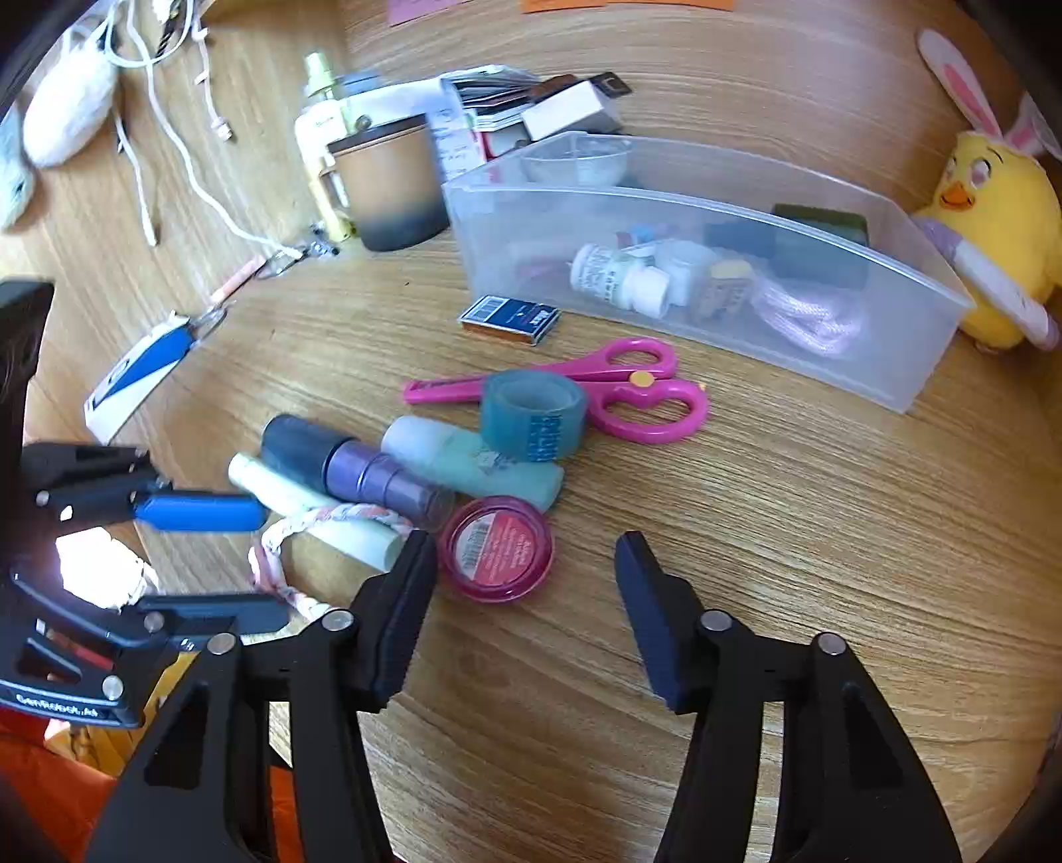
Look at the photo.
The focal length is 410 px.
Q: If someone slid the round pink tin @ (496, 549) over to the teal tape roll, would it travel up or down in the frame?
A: Up
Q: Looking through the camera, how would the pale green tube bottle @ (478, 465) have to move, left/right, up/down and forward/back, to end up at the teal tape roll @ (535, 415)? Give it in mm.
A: Right: 19 mm; up: 17 mm; back: 7 mm
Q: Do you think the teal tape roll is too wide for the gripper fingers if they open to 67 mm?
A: No
